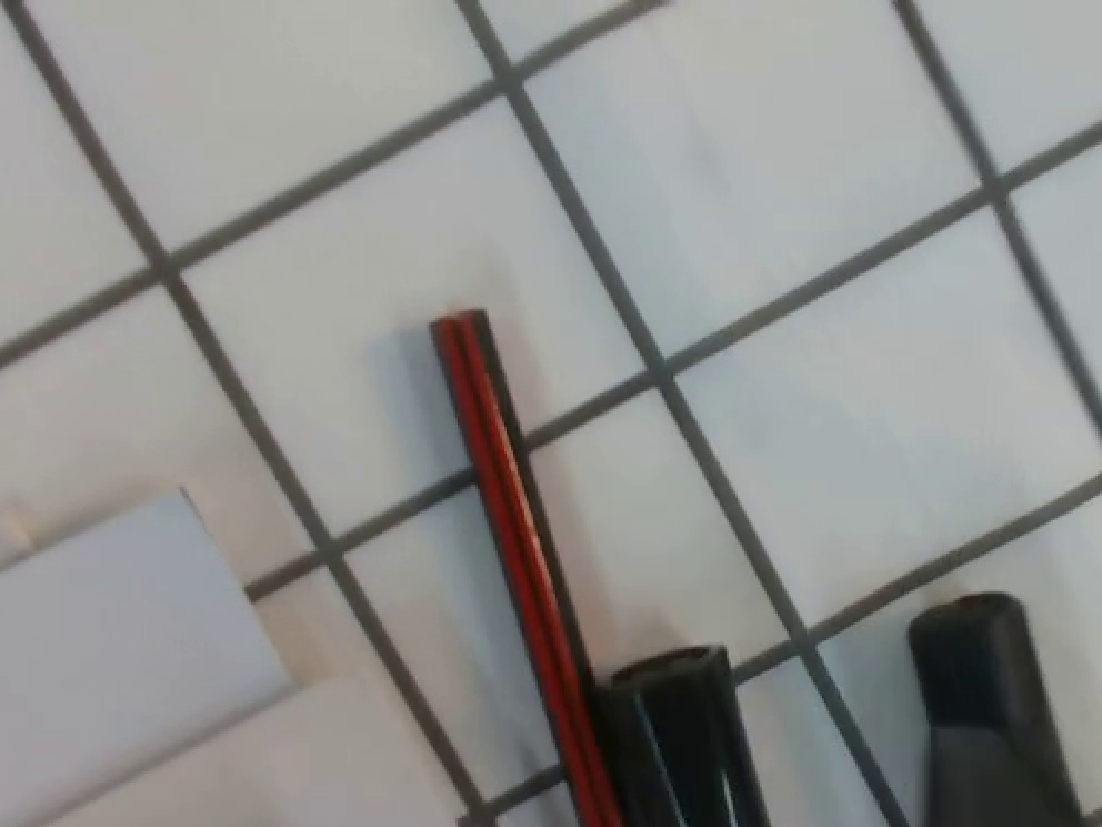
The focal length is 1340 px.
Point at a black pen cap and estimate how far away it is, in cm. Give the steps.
Pixel: (672, 723)
Endpoints: (623, 801), (752, 767)
Size in the image = √((752 − 623)² + (801 − 767)²) = 133 px
Real size ≈ 1.7 cm
Depth = focal length × real size ÷ size in the image = 1340 × 1.7 ÷ 133 = 17.1 cm
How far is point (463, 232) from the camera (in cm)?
16.9
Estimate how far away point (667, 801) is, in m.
0.164
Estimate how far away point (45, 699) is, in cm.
16.8
